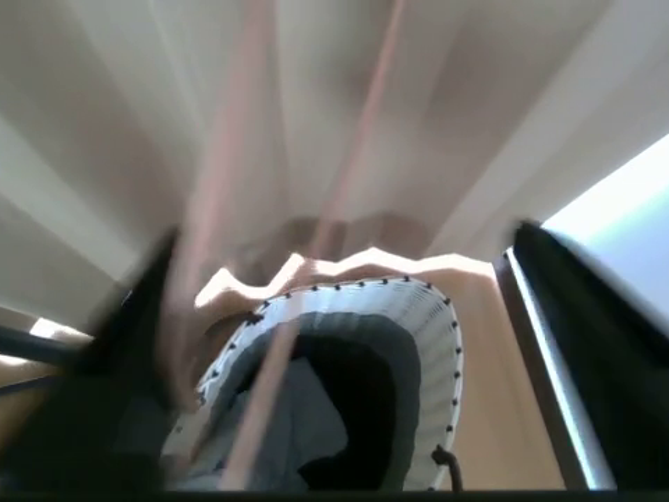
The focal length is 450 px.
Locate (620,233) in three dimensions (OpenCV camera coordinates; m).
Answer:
(0.454, -0.028, 0.715)

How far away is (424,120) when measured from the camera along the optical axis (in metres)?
0.602

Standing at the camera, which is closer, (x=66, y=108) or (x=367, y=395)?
(x=66, y=108)

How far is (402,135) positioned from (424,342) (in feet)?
1.092

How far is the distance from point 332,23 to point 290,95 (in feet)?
0.330

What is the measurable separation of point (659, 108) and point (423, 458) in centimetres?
56.8

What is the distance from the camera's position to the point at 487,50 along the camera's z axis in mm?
499

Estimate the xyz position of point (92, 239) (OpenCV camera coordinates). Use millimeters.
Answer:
(-389, -19, 721)

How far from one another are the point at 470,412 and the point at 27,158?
0.955 meters

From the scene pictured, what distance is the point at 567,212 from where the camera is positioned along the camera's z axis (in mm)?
845

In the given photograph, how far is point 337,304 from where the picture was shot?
728 millimetres

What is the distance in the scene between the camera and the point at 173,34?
15.17 inches

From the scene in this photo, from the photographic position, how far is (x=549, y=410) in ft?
3.306

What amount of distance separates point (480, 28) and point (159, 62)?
0.322m

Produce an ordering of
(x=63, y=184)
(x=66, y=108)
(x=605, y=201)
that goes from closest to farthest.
(x=66, y=108) < (x=63, y=184) < (x=605, y=201)

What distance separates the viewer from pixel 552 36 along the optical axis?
487 mm

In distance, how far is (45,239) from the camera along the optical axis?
0.679 m

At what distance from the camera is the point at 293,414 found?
3.117 ft

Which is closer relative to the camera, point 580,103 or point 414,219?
point 580,103

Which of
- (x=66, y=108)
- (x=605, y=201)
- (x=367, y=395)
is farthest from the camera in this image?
(x=367, y=395)

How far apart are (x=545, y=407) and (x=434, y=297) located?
1.817 ft

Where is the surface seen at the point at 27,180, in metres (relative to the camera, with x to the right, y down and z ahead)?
(-0.362, -0.083, 0.525)

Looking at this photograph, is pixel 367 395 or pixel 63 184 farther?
pixel 367 395
